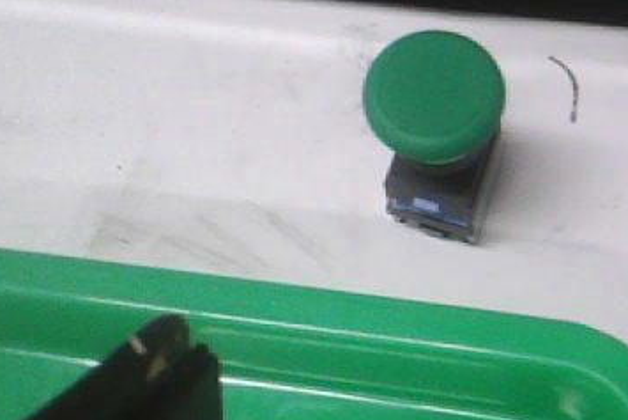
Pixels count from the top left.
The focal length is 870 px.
Quick check: width of the green button at column 434, row 84?
[A] 7.7cm
[B] 0.8cm
[C] 3.7cm
[D] 1.8cm
C

What is the distance between the camera and the green button at column 434, row 84?
[A] 23.0cm
[B] 10.6cm
A

